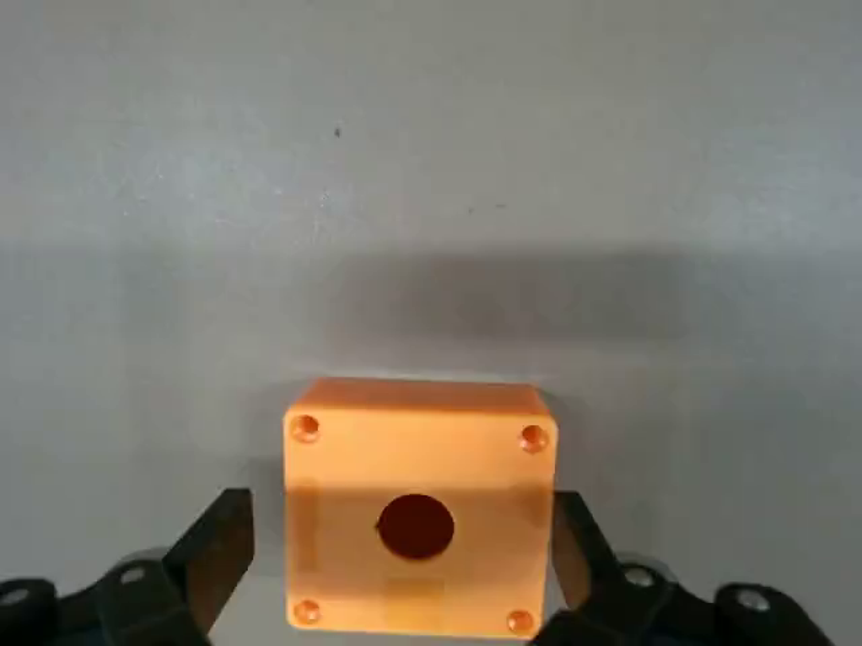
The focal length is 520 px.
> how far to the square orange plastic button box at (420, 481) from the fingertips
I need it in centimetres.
roughly 1.2 centimetres
